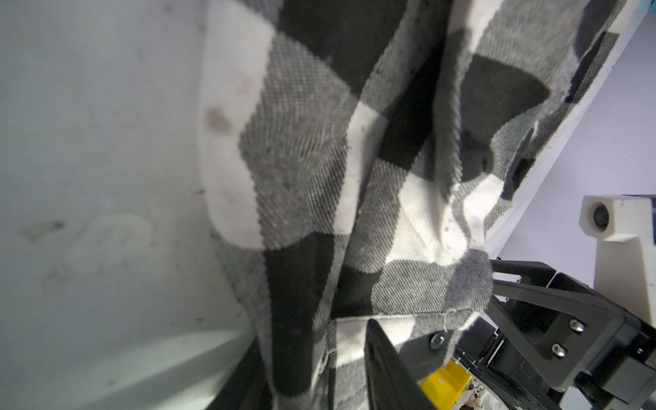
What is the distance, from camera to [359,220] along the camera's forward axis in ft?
0.245

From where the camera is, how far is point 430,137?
0.068 metres

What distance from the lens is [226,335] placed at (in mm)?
79

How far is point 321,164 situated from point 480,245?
0.095 metres

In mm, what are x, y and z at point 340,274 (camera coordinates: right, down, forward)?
(6, 23, 79)

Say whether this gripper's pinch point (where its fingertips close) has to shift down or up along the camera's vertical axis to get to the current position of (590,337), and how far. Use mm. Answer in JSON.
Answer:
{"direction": "down", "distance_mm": 38}

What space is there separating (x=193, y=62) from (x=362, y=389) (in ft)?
0.425

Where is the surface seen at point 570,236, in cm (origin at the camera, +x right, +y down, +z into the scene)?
(56.5, 7.3, 52.5)

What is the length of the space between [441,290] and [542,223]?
2.159ft

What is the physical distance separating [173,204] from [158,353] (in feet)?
0.147

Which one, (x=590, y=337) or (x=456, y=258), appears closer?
(x=456, y=258)

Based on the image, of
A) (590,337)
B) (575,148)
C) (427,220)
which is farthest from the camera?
(575,148)

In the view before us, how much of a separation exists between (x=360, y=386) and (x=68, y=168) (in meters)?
0.122

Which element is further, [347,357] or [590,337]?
[590,337]

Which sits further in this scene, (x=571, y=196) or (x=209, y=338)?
(x=571, y=196)

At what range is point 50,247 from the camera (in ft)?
0.134

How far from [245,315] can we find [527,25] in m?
0.117

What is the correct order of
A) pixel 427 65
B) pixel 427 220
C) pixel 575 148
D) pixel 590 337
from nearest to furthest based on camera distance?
pixel 427 65, pixel 427 220, pixel 590 337, pixel 575 148

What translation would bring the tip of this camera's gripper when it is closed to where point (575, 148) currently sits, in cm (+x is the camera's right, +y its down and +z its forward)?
(54.6, -15.9, 40.2)

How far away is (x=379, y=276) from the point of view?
0.279 ft

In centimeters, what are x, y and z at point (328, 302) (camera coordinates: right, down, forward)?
(0.2, 3.2, 7.9)

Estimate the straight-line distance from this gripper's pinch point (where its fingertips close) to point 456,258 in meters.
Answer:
0.065

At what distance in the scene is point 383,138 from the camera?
67mm

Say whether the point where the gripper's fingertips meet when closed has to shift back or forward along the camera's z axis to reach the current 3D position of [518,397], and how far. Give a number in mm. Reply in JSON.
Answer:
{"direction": "forward", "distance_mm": 213}

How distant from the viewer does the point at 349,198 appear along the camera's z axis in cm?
6.8

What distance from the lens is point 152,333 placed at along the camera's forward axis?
61 mm

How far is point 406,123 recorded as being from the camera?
6.6 centimetres
